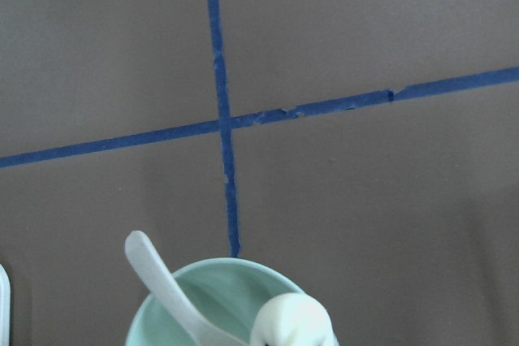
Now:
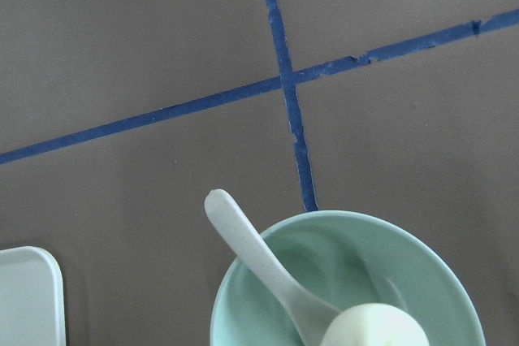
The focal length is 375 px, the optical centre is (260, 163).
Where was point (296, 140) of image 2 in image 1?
[227, 181]
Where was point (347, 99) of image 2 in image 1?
[274, 148]
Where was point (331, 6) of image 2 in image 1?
[269, 60]
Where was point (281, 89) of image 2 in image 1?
[218, 132]
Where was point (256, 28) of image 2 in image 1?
[202, 73]
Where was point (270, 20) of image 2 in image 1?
[215, 67]
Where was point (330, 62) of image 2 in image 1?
[263, 113]
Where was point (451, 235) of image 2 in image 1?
[350, 280]
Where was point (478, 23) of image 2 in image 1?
[393, 91]
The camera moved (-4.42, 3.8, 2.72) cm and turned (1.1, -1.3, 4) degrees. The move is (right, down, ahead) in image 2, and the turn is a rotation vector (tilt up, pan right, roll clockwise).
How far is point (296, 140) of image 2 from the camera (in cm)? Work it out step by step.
In image 1: (227, 181)
Lens distortion: small
With the camera's turn undone = (227, 181) rotated by (-1.1, 1.3, -4) degrees = (237, 190)
Disparity in x = 237 - 296 = -59 px
Pixels from centre = 237 - 260 = -23 px
Depth = (focal length * move right - pixels from centre * move ahead) / disparity = (375 * (-4.42) - (-23) * 2.72) / (-59) = (-1657.5 - (-62.56)) / (-59) = -1594.94 / (-59) = 27.0 cm
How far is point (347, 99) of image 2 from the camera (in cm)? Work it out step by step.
In image 1: (274, 148)
Lens distortion: small
With the camera's turn undone = (274, 148) rotated by (-1.1, 1.3, -4) degrees = (282, 154)
Disparity in x = 282 - 347 = -65 px
Pixels from centre = 282 - 260 = 22 px
Depth = (focal length * move right - pixels from centre * move ahead) / disparity = (375 * (-4.42) - 22 * 2.72) / (-65) = (-1657.5 - 59.84) / (-65) = -1717.34 / (-65) = 26.4 cm
